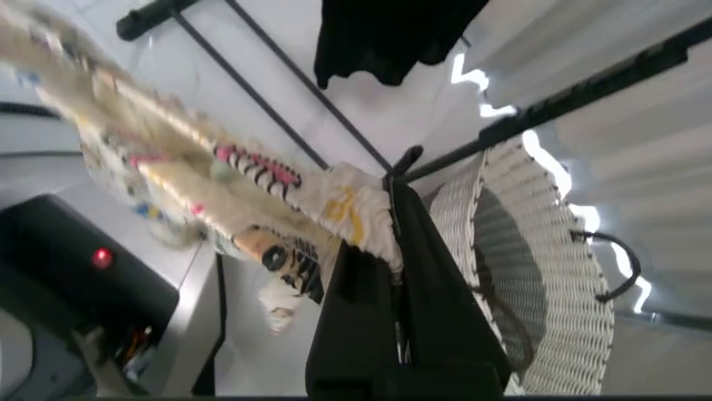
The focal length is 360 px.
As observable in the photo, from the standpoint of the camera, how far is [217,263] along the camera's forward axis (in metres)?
0.62

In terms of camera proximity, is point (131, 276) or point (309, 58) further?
point (309, 58)

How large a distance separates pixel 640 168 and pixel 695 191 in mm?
150

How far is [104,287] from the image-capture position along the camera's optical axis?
552 millimetres

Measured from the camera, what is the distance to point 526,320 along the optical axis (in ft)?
2.76

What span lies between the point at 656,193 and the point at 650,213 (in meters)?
0.10

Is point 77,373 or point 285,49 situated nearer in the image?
point 77,373

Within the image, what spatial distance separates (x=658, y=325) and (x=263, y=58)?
1.50m

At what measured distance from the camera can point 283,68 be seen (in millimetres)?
999

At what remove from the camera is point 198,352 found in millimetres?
596

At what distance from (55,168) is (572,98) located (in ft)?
2.50

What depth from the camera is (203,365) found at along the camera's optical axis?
60.0 cm

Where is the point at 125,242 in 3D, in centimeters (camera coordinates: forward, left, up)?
(56.9, 36.2, -6.5)

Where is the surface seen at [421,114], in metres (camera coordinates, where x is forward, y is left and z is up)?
(1.162, -0.220, 0.281)

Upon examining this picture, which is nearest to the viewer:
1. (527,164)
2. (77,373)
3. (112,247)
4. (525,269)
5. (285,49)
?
(77,373)

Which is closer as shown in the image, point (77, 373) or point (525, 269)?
point (77, 373)

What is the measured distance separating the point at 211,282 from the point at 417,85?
2.916ft

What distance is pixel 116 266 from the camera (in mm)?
560

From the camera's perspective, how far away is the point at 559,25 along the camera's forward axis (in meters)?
1.01

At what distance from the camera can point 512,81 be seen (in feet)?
3.93

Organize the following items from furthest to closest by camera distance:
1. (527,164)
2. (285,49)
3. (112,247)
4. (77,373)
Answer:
(285,49), (527,164), (112,247), (77,373)

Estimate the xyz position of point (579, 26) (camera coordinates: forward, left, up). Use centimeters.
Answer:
(97.7, -62.2, 48.2)

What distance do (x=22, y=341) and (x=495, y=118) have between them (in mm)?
1321
